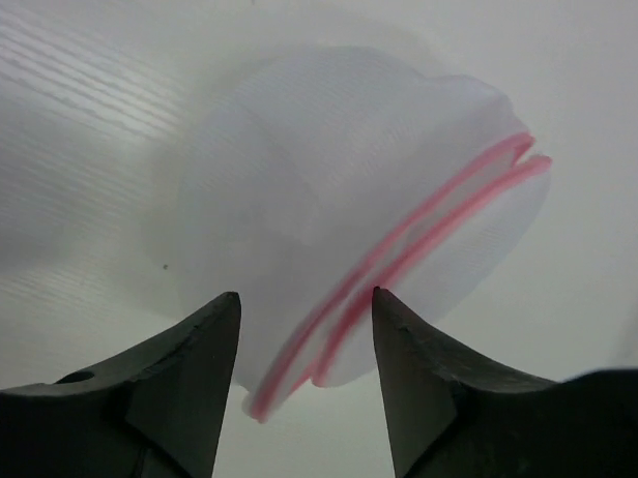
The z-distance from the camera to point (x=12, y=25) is 197 millimeters.
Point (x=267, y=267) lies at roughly 253 millimeters from the camera.
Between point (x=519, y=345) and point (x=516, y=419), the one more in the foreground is point (x=516, y=419).
